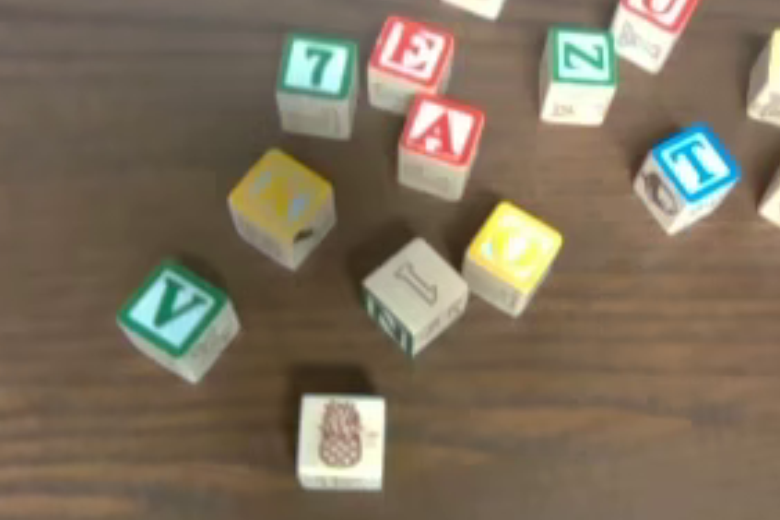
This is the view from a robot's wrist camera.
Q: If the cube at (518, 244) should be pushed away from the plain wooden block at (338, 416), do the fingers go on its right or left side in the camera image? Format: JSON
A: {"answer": "left"}
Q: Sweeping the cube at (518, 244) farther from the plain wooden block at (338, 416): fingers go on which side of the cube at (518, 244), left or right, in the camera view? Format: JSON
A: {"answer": "left"}
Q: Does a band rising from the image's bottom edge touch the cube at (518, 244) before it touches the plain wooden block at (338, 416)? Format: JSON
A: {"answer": "no"}
